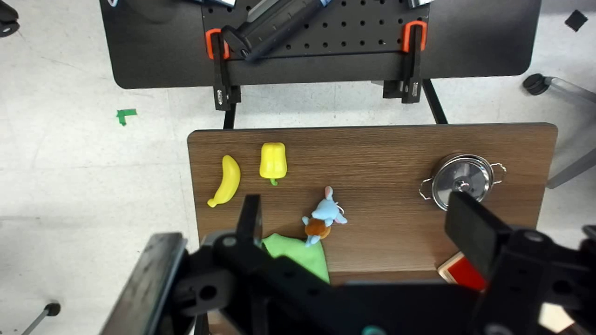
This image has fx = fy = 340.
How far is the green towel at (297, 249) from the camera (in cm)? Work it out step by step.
Actual span: about 12.1 cm
Edge pixels: (268, 236), (326, 263)
Span in the image = sqrt((326 - 268)^2 + (263 - 236)^2) = 64 px
Distance from the camera = focal length * actual span / span in the image = 340 * 12.1 / 64 = 64.3 cm
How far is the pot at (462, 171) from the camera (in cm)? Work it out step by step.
Actual span: about 10.5 cm
Edge pixels: (436, 203), (484, 158)
Span in the image = sqrt((484 - 436)^2 + (203 - 158)^2) = 66 px
Distance from the camera = focal length * actual span / span in the image = 340 * 10.5 / 66 = 54.1 cm
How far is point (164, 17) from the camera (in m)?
0.47
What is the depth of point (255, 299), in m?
0.10
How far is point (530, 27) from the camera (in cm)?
47.0
